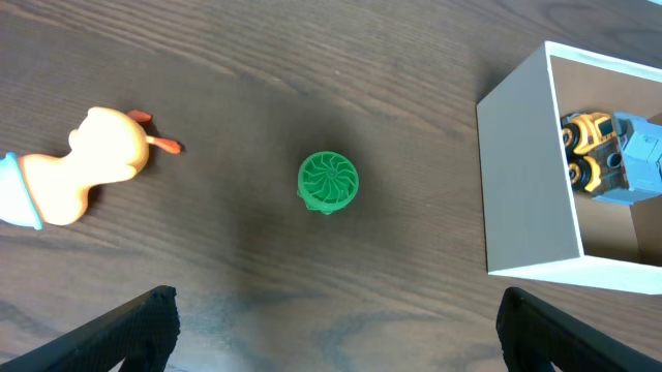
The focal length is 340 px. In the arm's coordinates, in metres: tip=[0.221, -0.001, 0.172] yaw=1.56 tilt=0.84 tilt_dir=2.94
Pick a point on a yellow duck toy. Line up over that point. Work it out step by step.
Yellow duck toy: pixel (47, 182)
Going straight down, the gripper lands at: (281, 311)
Offset right in the image ≈ -0.166 m
Offset up in the image ≈ 0.079 m
Image right, in the arm's axes = (cos(yaw), sin(yaw)) = (cos(1.56), sin(1.56)) = (0.011, 1.000)
Image up, in the arm's axes = (-sin(yaw), cos(yaw)) = (-1.000, 0.011)
Move = offset right × image right + offset up × image up = -0.166 × (0.011, 1.000) + 0.079 × (-1.000, 0.011) = (-0.081, -0.165) m
Target = tip + move = (0.221, -0.001) + (-0.081, -0.165) = (0.140, -0.166) m
Length of the move = √((-0.081)² + (-0.165)²) = 0.184 m
Lined up before the move (within 0.02 m)? 0.184 ≥ 0.02, so no
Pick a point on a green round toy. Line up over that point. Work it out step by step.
Green round toy: pixel (327, 172)
Going straight down, the gripper lands at: (281, 311)
Offset right in the image ≈ 0.030 m
Offset up in the image ≈ 0.110 m
Image right, in the arm's axes = (cos(yaw), sin(yaw)) = (cos(1.56), sin(1.56)) = (0.011, 1.000)
Image up, in the arm's axes = (-sin(yaw), cos(yaw)) = (-1.000, 0.011)
Move = offset right × image right + offset up × image up = 0.030 × (0.011, 1.000) + 0.110 × (-1.000, 0.011) = (-0.110, 0.031) m
Target = tip + move = (0.221, -0.001) + (-0.110, 0.031) = (0.111, 0.030) m
Length of the move = √((-0.110)² + 0.031²) = 0.114 m
Lined up before the move (within 0.02 m)? 0.114 ≥ 0.02, so no
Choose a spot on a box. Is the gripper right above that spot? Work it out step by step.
Box: pixel (566, 238)
Going straight down, the gripper lands at: (281, 311)
Offset right in the image ≈ 0.186 m
Offset up in the image ≈ 0.047 m
Image right, in the arm's axes = (cos(yaw), sin(yaw)) = (cos(1.56), sin(1.56)) = (0.011, 1.000)
Image up, in the arm's axes = (-sin(yaw), cos(yaw)) = (-1.000, 0.011)
Move = offset right × image right + offset up × image up = 0.186 × (0.011, 1.000) + 0.047 × (-1.000, 0.011) = (-0.045, 0.187) m
Target = tip + move = (0.221, -0.001) + (-0.045, 0.187) = (0.176, 0.186) m
Length of the move = √((-0.045)² + 0.187²) = 0.192 m
Lined up (within 0.02 m)? 0.192 ≥ 0.02, so no
